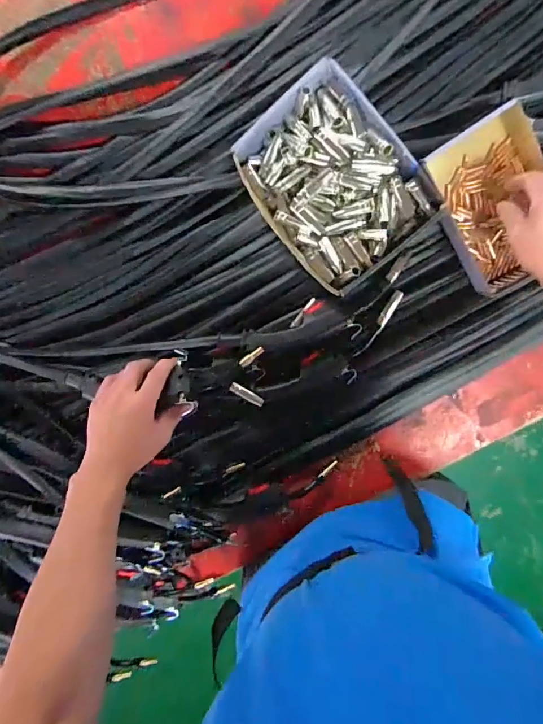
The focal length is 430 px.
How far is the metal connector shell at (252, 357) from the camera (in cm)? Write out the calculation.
Endpoints: (240, 366), (263, 348)
Actual size ≈ 3.5 cm
Apparent size = √((263 - 240)² + (366 - 348)²) = 29 px
Depth = focal length · actual size / apparent size = 430 · 3.5 / 29 = 51.9 cm
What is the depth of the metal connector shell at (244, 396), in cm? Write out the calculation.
Endpoints: (230, 385), (263, 404)
Actual size ≈ 5.6 cm
Apparent size = √((263 - 230)² + (404 - 385)²) = 38 px
Depth = focal length · actual size / apparent size = 430 · 5.6 / 38 = 63.4 cm
